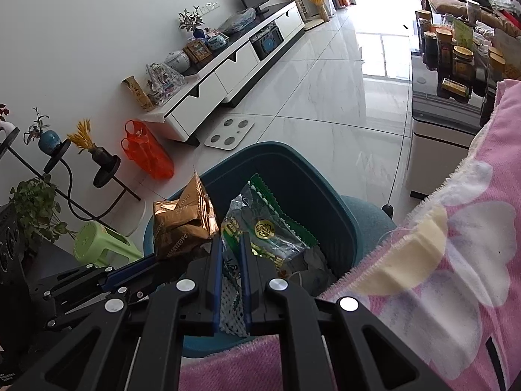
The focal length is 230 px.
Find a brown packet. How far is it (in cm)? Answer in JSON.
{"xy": [184, 222], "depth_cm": 15.0}
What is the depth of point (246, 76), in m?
1.655
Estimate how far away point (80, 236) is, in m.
1.110
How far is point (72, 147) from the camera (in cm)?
121.0
